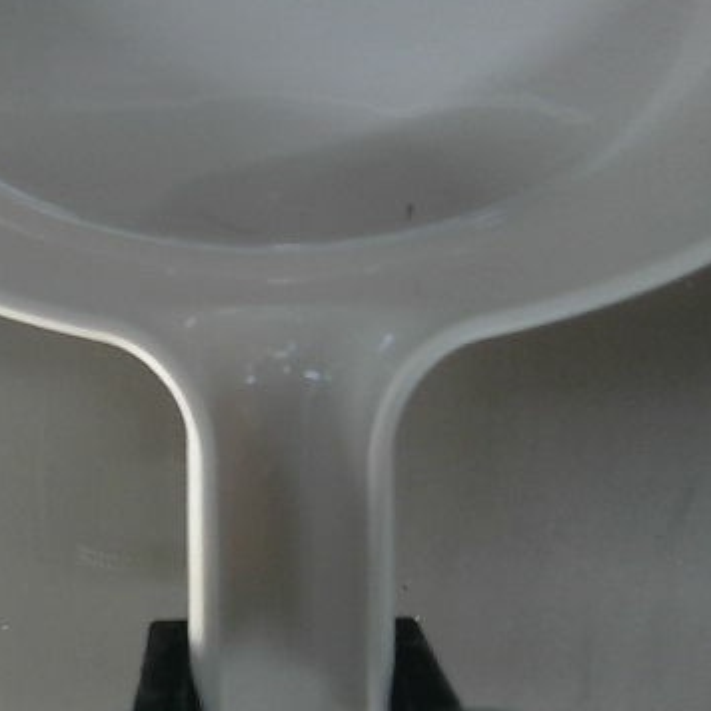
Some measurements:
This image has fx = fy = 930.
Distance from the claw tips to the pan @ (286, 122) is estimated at 11.2cm.
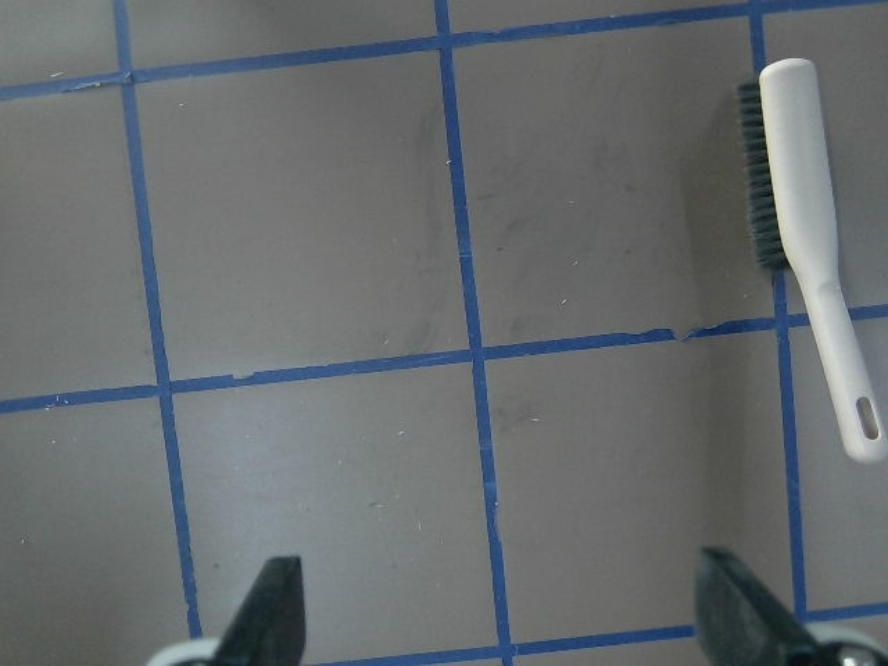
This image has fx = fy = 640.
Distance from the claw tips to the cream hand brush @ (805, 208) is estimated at 38.9cm.
